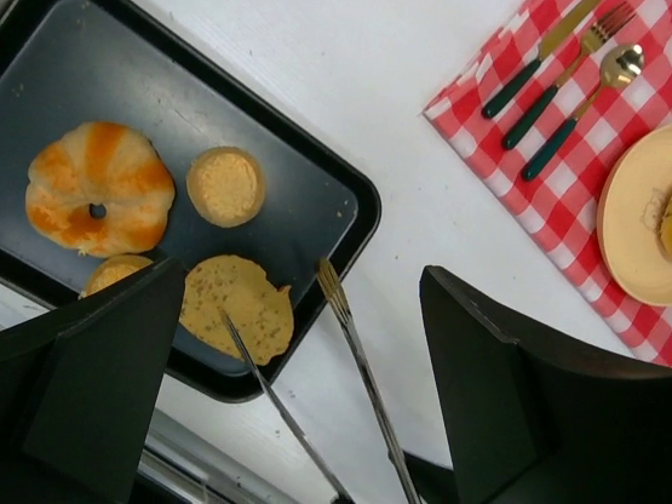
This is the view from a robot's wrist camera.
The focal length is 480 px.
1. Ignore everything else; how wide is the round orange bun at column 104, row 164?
107 mm
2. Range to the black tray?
381 mm
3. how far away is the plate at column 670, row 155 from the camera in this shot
514 mm
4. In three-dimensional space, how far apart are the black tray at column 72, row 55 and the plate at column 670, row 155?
602 mm
